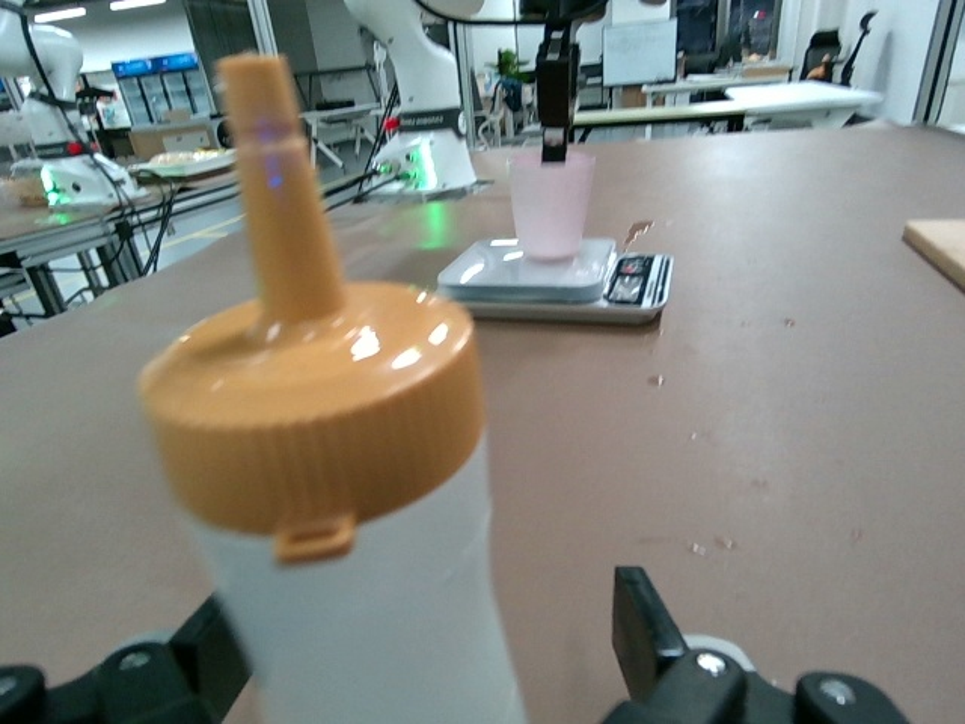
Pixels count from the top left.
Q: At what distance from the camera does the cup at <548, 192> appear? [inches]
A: approximately 19.3in
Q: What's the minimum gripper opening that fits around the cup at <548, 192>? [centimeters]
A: approximately 6.6cm
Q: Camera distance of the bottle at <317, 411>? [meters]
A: approximately 0.072m
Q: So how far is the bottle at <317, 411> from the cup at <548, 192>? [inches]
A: approximately 17.7in
